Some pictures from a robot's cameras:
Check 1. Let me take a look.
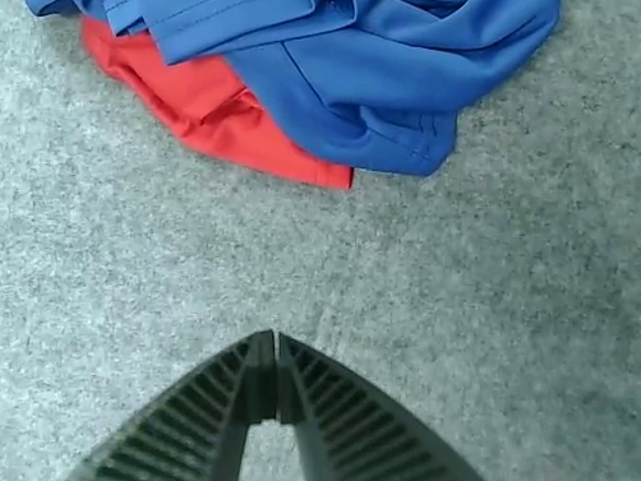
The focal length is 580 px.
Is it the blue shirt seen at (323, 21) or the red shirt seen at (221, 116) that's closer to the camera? Between the blue shirt seen at (323, 21) and the red shirt seen at (221, 116), the lens is nearest to the blue shirt.
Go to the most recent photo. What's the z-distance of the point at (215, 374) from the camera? The point at (215, 374) is at a depth of 12 centimeters.
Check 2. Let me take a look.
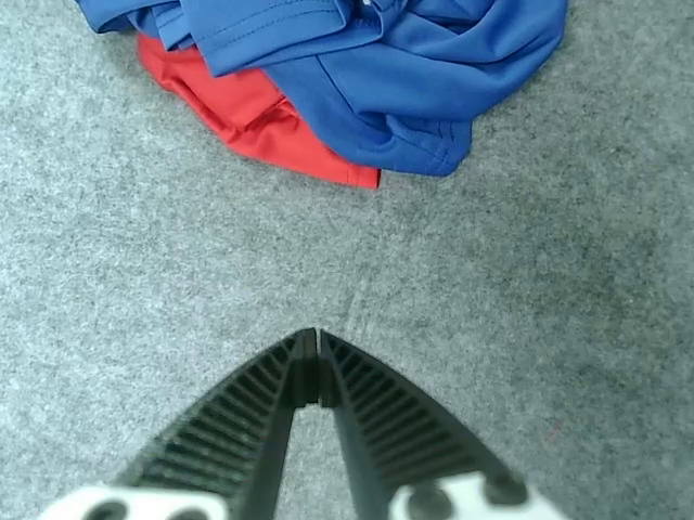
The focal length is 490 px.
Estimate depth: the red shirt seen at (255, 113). The red shirt seen at (255, 113) is at a depth of 26 centimeters.
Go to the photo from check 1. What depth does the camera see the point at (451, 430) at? The estimated depth of the point at (451, 430) from the camera is 27 centimeters.
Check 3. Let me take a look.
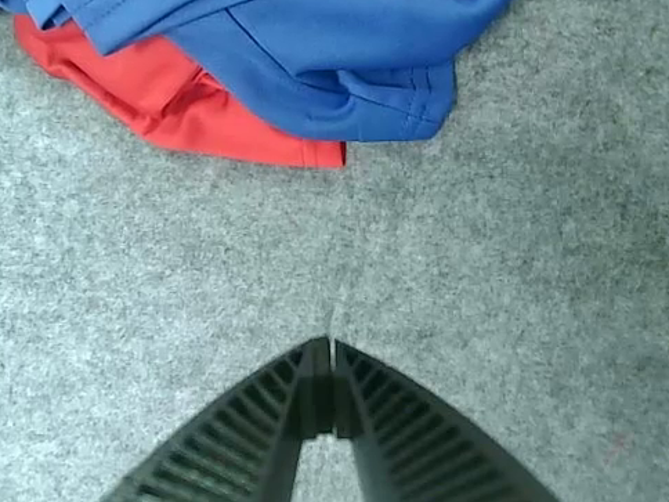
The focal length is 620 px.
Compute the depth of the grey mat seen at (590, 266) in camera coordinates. By my estimate, the grey mat seen at (590, 266) is 25 centimeters from the camera.
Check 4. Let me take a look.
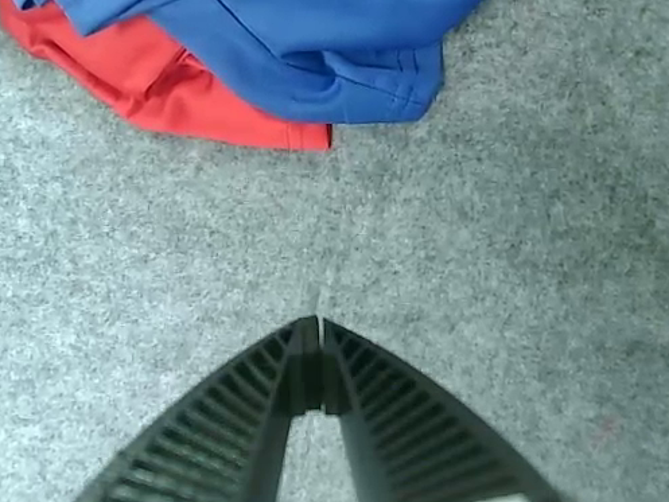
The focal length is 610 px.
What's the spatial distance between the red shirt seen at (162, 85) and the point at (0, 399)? The vector from the red shirt seen at (162, 85) to the point at (0, 399) has a length of 15 centimeters.
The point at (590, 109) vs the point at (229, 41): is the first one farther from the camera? Yes.
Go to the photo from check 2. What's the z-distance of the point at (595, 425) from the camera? The camera sees the point at (595, 425) at a depth of 26 centimeters.
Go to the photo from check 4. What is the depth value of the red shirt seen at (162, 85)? From where the picture was taken, the red shirt seen at (162, 85) is about 25 centimeters away.
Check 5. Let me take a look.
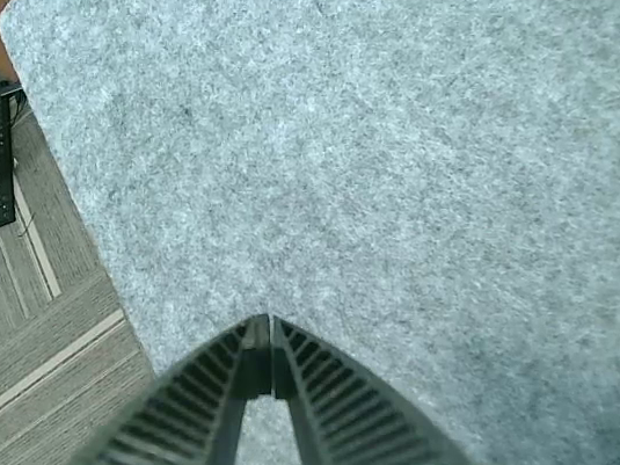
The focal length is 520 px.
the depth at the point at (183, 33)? The point at (183, 33) is at a depth of 27 centimeters.
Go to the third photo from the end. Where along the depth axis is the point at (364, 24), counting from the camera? From where the picture was taken, the point at (364, 24) is about 22 centimeters away.
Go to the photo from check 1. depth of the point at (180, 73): From where the picture was taken, the point at (180, 73) is about 27 centimeters away.
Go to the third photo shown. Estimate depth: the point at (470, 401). The point at (470, 401) has a depth from the camera of 26 centimeters.
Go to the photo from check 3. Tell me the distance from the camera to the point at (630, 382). The z-distance from the camera to the point at (630, 382) is 25 centimeters.
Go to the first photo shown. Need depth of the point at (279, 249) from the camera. The distance between the lens and the point at (279, 249) is 28 centimeters.
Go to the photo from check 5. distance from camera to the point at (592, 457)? Along the camera's viewing axis, the point at (592, 457) is 17 centimeters out.
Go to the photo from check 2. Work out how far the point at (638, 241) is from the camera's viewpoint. The z-distance from the camera to the point at (638, 241) is 27 centimeters.
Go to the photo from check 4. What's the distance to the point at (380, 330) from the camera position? The point at (380, 330) appears at a camera distance of 26 centimeters.
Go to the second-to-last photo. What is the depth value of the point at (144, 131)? Measured from the camera, the point at (144, 131) is 27 centimeters away.
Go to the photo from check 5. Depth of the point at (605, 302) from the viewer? Seen from the camera, the point at (605, 302) lies at a depth of 18 centimeters.
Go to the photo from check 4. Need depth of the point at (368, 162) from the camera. The range from the camera to the point at (368, 162) is 26 centimeters.
